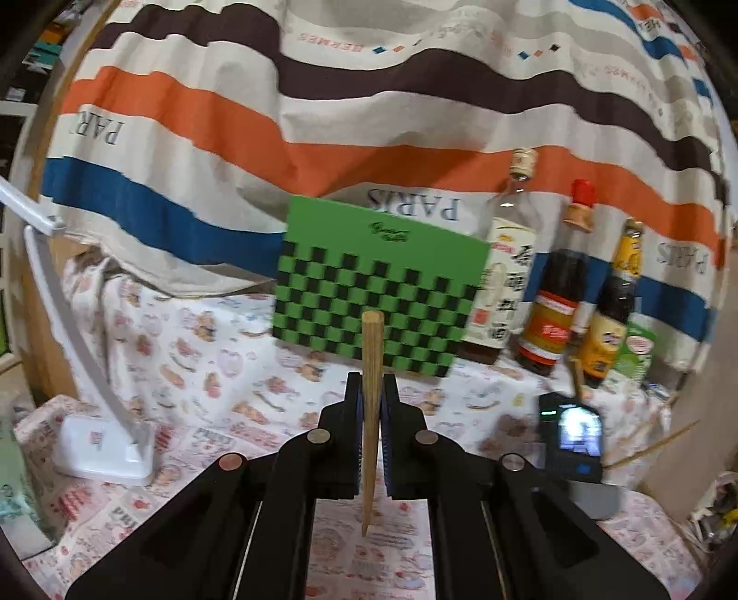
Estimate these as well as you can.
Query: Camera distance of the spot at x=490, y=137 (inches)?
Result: 12.1 inches
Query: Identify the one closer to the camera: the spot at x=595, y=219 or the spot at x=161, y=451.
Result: the spot at x=161, y=451
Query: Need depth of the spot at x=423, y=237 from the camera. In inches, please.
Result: 8.6 inches
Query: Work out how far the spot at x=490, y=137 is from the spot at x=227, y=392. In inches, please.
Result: 18.3 inches
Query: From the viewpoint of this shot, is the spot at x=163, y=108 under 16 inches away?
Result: yes
